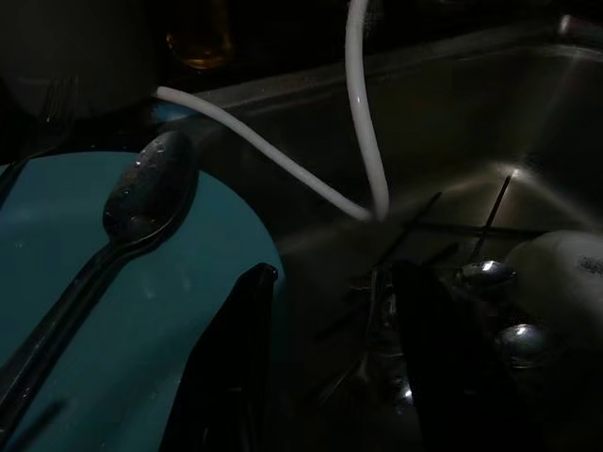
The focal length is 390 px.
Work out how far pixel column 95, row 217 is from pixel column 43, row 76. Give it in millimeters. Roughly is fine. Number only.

119

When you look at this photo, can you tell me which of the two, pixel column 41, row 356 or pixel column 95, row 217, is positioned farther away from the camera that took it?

pixel column 95, row 217

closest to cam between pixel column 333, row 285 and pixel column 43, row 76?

pixel column 43, row 76

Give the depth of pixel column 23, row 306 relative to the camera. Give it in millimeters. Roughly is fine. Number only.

159

